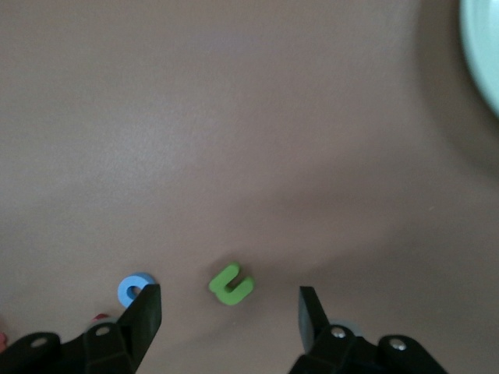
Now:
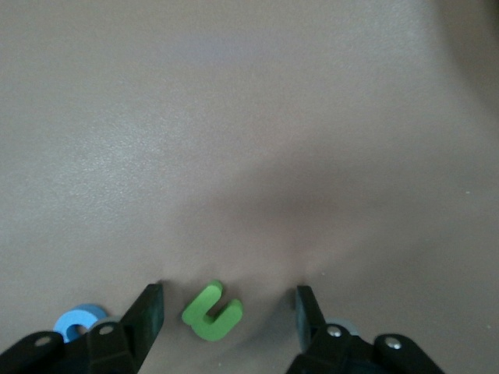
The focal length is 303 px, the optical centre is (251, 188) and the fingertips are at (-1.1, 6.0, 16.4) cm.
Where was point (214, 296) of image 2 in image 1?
[233, 273]
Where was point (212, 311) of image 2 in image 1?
[231, 283]
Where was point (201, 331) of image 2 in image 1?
[222, 297]
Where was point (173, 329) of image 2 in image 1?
[202, 295]
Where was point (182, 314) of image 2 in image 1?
[209, 284]
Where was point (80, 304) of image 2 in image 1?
[136, 272]
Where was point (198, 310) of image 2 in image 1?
[220, 282]
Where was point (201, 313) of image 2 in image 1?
[223, 285]
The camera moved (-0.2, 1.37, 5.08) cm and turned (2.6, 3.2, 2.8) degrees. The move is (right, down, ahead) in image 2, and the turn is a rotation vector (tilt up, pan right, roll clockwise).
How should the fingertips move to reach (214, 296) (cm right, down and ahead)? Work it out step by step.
Match in image 1: (233, 273)
Lens distortion: small
Without the rotation = (233, 273) rotated by (-2.6, -3.2, -2.8) degrees = (220, 290)
Disparity in x = 220 − 214 = 6 px, too small to triangulate
Depth by eye ≈ 14.8 cm
Right of the camera = (x − centre x) × depth ÷ focal length = (214 − 251) × 14.8 ÷ 303 = -1.8 cm
Down from the camera = (y − centre y) × depth ÷ focal length = (296 − 188) × 14.8 ÷ 303 = 5.3 cm
Offset = (right, down, depth) − fingertips = (-1.8, 5.3, 14.8) − (-1.1, 6.0, 16.4) = (-0.7, -0.7, -1.6) cm
Would the fingertips close on that exact spot? yes
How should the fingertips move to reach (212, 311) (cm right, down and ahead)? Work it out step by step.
Match in image 1: (231, 283)
Lens distortion: small, but the shift is too small to rely on once the turn is undone
Depth by eye ≈ 15.5 cm
Right of the camera = (x − centre x) × depth ÷ focal length = (212 − 251) × 15.5 ÷ 303 = -2.0 cm
Down from the camera = (y − centre y) × depth ÷ focal length = (311 − 188) × 15.5 ÷ 303 = 6.3 cm
Offset = (right, down, depth) − fingertips = (-2.0, 6.3, 15.5) − (-1.1, 6.0, 16.4) = (-0.9, 0.3, -0.9) cm
Would the fingertips close on that exact spot? yes
